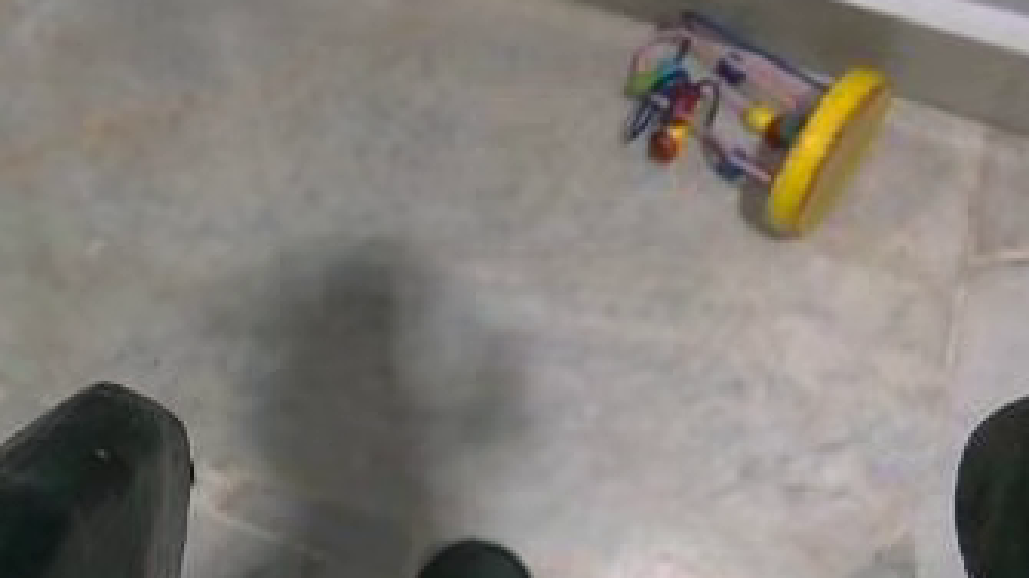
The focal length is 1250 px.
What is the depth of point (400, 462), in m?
0.64
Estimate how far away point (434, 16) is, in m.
0.67
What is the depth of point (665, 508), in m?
0.63
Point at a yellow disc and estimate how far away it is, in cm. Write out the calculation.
Location: (837, 136)
Edge pixels: (783, 231), (875, 71)
Apparent size = √((875 - 783)² + (231 - 71)²) = 185 px
Real size ≈ 8.2 cm
Depth = focal length × real size / apparent size = 1250 × 8.2 / 185 = 55.4 cm
